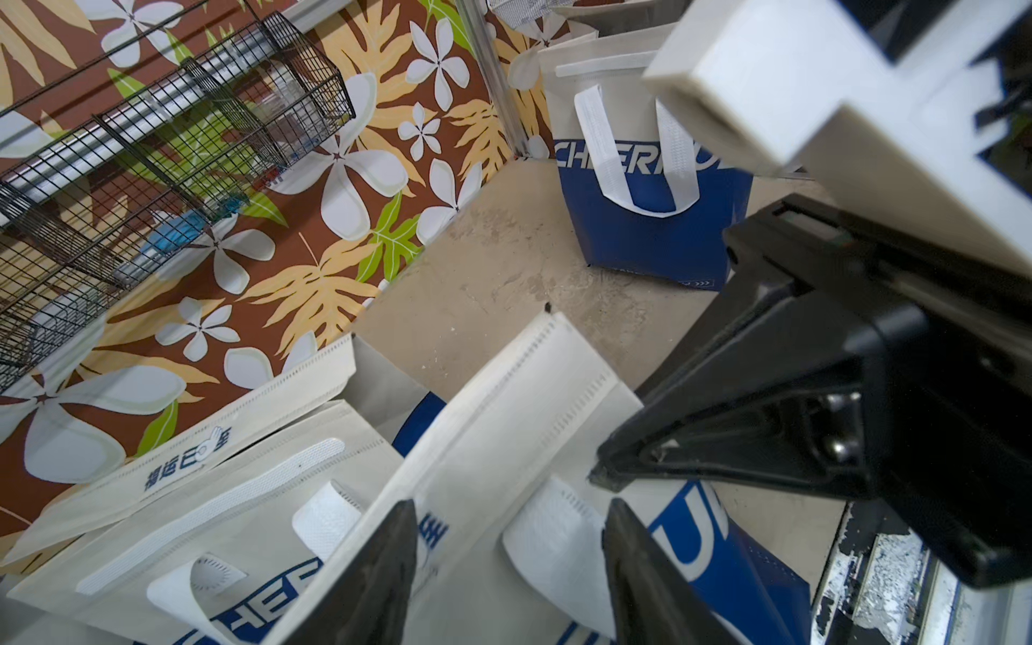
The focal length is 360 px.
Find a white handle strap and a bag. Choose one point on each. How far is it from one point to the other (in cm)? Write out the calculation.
White handle strap: at (675, 140), depth ~ 30.4 cm
Bag: at (653, 195), depth ~ 37.1 cm
Difference in the image plane ~ 2.4 cm
Depth difference = 37.1 - 30.4 = 6.7 cm
Total distance = sqrt(difference in the image plane**2 + depth difference**2) = sqrt(2.4**2 + 6.7**2) = 7.1 cm
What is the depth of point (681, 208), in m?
0.35
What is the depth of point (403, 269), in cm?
78.6
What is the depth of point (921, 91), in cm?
6.0
